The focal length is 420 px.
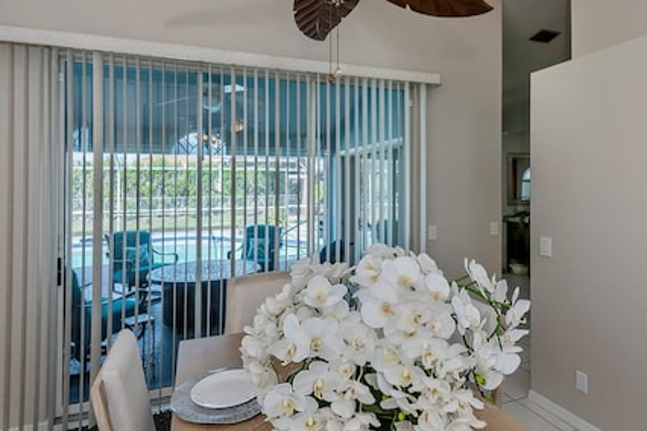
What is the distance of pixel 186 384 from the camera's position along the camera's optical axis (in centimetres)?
151

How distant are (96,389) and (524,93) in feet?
21.2

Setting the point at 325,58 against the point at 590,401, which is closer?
the point at 590,401

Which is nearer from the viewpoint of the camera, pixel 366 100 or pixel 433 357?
pixel 433 357

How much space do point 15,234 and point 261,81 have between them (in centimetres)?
170

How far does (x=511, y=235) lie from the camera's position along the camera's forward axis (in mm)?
7276

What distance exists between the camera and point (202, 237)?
8.95ft

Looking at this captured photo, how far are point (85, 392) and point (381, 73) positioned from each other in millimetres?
2826

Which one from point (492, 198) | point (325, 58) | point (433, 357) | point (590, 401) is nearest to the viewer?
point (433, 357)

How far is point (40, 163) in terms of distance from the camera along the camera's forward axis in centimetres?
241

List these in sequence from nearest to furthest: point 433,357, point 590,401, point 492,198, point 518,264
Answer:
point 433,357 → point 590,401 → point 492,198 → point 518,264

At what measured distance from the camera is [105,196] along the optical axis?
8.32ft

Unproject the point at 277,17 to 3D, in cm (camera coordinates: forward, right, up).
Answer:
(290, -32, 140)

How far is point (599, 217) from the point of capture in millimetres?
2264

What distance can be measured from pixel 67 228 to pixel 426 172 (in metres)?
2.48

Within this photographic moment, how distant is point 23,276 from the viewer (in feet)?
7.89

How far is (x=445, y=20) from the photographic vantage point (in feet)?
10.8

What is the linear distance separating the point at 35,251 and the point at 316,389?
2.29 meters

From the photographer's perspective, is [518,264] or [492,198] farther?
[518,264]

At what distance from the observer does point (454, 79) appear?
3.36 metres

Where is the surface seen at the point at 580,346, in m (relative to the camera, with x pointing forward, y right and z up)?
(2.42, 1.51, -0.77)

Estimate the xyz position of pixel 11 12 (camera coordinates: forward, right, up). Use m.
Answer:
(2.37, -1.76, 1.15)

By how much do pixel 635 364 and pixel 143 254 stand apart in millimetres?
2808
